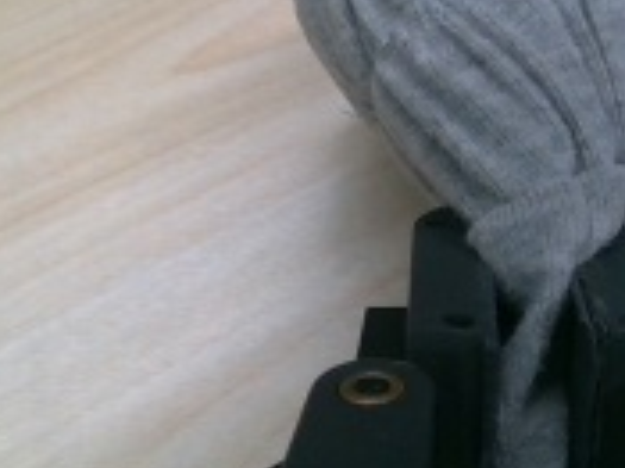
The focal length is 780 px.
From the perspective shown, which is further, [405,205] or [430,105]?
[405,205]

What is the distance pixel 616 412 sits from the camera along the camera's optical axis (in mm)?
75

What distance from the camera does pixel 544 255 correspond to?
0.090 m

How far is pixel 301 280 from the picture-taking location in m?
0.134

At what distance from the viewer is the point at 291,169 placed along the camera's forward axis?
0.142 m

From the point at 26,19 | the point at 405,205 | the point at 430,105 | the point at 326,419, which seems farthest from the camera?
the point at 26,19

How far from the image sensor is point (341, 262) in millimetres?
134

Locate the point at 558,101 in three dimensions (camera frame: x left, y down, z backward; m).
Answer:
(-0.033, -0.018, -0.099)

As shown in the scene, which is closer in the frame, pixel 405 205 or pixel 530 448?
pixel 530 448

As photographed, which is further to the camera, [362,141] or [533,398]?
[362,141]

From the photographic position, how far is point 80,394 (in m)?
0.130

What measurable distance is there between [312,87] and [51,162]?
1.89 inches

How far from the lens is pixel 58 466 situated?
126 mm

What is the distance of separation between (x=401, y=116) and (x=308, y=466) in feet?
0.169

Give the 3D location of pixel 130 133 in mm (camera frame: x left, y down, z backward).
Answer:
(32, -18, -148)

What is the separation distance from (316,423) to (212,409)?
2.39 inches

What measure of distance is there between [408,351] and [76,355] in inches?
2.80

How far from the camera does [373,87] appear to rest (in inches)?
4.10

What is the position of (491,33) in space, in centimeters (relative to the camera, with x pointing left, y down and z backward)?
(-2.4, -2.6, -10.0)

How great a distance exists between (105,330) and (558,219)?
78 mm

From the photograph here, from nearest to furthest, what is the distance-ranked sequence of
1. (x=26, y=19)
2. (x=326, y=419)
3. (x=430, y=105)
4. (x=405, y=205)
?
(x=326, y=419)
(x=430, y=105)
(x=405, y=205)
(x=26, y=19)

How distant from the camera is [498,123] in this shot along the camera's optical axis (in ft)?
0.315
